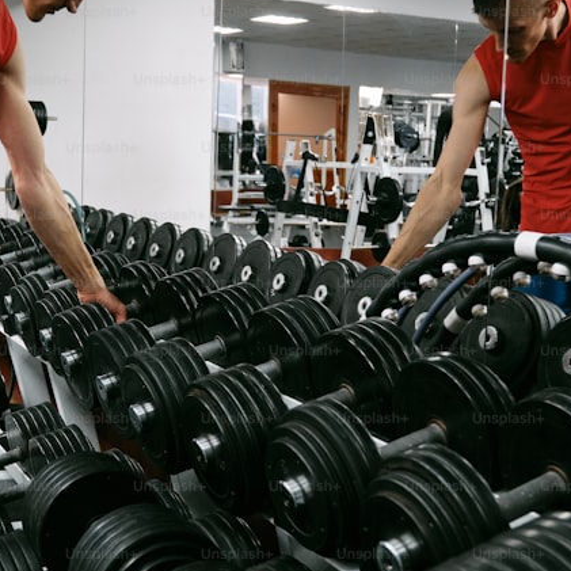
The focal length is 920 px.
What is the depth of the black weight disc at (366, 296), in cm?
225.6
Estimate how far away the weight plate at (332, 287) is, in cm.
243.8
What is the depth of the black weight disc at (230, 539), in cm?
176.4
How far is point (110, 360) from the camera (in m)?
2.193
